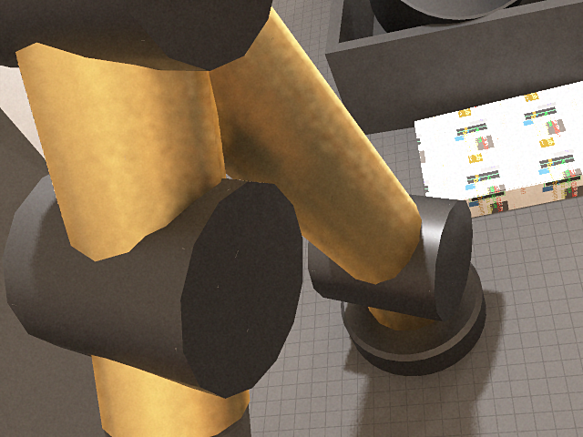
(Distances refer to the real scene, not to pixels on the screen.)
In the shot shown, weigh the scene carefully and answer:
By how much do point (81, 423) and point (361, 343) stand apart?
114.0cm

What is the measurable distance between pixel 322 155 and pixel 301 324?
325 millimetres

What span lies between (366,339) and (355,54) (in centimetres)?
29.3

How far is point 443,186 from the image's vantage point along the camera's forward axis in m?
0.645

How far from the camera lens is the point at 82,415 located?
152.1cm

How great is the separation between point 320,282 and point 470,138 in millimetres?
252

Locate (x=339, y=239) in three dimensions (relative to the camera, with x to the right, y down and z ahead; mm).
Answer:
(29, 13, 412)

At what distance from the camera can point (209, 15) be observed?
219 mm

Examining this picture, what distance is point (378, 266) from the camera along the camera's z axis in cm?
45.8

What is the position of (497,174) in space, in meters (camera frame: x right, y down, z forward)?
(0.194, -0.042, 0.632)

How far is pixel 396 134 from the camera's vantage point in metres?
0.752

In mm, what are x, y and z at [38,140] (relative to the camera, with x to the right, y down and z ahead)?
(-717, -221, 1907)

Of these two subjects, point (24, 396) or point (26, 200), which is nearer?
point (26, 200)

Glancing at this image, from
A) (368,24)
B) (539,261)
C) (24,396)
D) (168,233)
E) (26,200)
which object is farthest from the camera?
(24,396)

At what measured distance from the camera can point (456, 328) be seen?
541 millimetres

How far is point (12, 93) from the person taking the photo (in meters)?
1.775

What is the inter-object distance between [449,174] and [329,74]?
0.274 metres

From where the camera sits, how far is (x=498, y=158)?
643 millimetres

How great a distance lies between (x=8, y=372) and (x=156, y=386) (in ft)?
5.136

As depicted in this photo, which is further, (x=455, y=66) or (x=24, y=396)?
(x=24, y=396)

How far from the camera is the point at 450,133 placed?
685 millimetres

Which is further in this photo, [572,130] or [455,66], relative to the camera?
[455,66]

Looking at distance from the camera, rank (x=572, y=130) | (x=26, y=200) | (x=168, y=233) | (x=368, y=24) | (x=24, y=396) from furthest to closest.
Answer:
(x=24, y=396)
(x=368, y=24)
(x=572, y=130)
(x=26, y=200)
(x=168, y=233)
